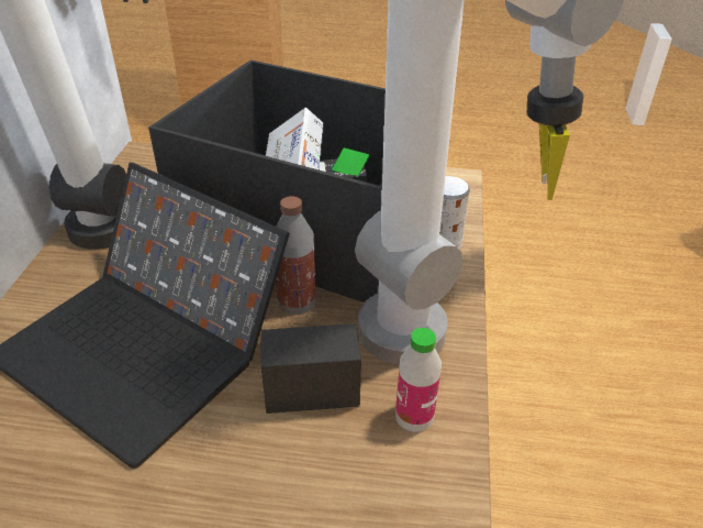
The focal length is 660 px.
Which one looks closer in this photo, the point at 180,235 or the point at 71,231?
the point at 180,235

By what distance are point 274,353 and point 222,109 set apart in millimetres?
548

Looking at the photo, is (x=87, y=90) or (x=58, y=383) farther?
(x=87, y=90)

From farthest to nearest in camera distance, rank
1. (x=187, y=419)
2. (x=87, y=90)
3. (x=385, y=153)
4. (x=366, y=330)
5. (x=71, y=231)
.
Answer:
(x=87, y=90) → (x=71, y=231) → (x=366, y=330) → (x=187, y=419) → (x=385, y=153)

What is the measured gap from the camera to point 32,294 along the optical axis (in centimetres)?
105.8

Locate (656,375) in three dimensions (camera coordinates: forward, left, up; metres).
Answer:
(1.970, -0.912, -0.334)

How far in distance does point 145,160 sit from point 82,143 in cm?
34.4

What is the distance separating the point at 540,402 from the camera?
1889 millimetres

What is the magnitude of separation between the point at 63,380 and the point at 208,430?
0.731 feet

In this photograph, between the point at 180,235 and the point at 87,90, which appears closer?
the point at 180,235

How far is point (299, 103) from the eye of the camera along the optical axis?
4.091 ft

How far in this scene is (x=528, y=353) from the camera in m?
2.033

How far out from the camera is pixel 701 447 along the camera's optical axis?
1.777 m

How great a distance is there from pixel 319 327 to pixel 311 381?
0.073m

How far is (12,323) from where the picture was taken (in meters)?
1.006

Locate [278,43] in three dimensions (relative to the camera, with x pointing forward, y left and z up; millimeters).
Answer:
(2648, 294, 886)

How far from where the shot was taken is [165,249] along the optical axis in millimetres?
1004

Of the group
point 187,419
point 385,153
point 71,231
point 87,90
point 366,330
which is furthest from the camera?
point 87,90

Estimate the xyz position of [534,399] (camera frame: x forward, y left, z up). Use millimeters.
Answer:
(1894, -526, -390)

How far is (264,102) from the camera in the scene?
4.206ft

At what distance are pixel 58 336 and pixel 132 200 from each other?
0.760ft

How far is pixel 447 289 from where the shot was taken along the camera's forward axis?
90.7 centimetres

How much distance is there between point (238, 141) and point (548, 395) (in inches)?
46.63
